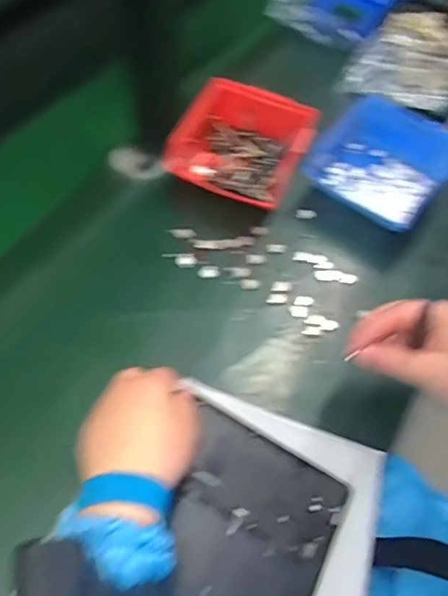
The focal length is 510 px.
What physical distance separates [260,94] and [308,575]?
448mm

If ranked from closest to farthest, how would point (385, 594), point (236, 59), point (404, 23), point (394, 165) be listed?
point (385, 594), point (394, 165), point (404, 23), point (236, 59)

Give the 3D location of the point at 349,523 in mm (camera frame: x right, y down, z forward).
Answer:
(93, 166, 398)

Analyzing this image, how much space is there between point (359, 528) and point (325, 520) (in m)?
0.027

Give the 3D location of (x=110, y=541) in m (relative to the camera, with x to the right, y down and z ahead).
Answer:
(-0.063, 0.135, 0.297)

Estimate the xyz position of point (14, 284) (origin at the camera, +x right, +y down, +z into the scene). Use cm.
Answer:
(-19.8, -1.3, 48.2)

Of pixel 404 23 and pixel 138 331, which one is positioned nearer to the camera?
pixel 138 331

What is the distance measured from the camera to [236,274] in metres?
0.503

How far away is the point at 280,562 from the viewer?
38.4 cm

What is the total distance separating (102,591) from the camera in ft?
0.899

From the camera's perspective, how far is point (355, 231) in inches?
21.31

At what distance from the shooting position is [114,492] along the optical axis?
12.61 inches

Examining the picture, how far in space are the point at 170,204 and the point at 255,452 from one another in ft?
0.822

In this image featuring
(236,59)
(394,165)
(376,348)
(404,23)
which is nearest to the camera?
(376,348)

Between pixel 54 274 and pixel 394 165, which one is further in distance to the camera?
pixel 394 165

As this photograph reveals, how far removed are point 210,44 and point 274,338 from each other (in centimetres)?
53.2

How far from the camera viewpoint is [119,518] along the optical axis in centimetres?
30.6

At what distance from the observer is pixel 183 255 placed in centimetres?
50.8

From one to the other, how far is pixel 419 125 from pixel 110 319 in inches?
15.27

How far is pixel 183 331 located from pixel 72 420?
0.134 meters

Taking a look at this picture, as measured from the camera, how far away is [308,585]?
1.251 feet

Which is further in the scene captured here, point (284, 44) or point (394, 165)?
point (284, 44)

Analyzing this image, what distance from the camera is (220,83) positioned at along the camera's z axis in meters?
0.560
